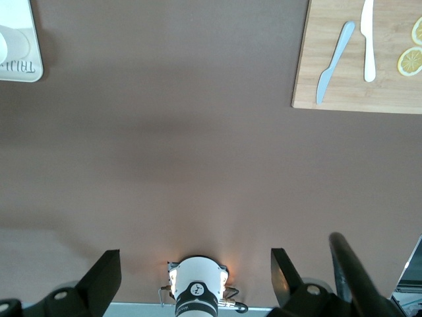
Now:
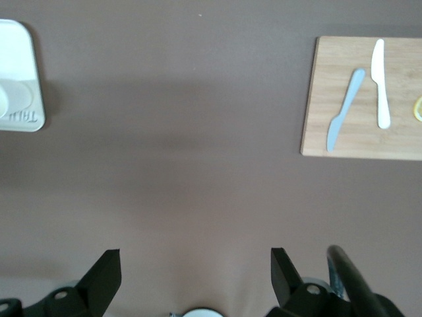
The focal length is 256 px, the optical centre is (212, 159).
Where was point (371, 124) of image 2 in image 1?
[358, 77]
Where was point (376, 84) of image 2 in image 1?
[365, 37]
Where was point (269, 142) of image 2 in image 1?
[262, 95]
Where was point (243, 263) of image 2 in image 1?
[236, 212]
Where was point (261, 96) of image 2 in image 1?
[256, 48]
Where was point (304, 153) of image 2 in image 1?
[294, 106]
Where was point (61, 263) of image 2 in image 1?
[63, 215]
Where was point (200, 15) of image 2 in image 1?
out of view
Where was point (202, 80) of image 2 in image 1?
[199, 31]
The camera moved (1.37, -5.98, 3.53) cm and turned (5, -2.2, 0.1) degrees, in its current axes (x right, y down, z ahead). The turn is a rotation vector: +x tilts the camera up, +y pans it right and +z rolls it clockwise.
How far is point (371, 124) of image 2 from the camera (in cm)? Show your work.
In image 1: (358, 77)
Lens distortion: small
With the camera's turn undone = (358, 77) rotated by (-5, 2.2, -0.1) degrees = (367, 99)
Disparity in y = 99 − 124 = -25 px
Pixels from centre = 99 − 159 = -60 px
Depth = (focal length × move down − pixels from centre × move ahead) ÷ disparity = (256 × (-5.98) − (-60) × 3.53) ÷ (-25) = (-1530.88 − (-211.8)) ÷ (-25) = -1319.08 ÷ (-25) = 52.8 cm
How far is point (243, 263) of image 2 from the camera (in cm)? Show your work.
In image 1: (236, 212)
Lens distortion: small
With the camera's turn undone = (236, 212) rotated by (-5, 2.2, -0.1) degrees = (247, 236)
Disparity in y = 236 − 263 = -27 px
Pixels from centre = 236 − 159 = 77 px
Depth = (focal length × move down − pixels from centre × move ahead) ÷ disparity = (256 × (-5.98) − 77 × 3.53) ÷ (-27) = (-1530.88 − 271.81) ÷ (-27) = -1802.69 ÷ (-27) = 66.8 cm
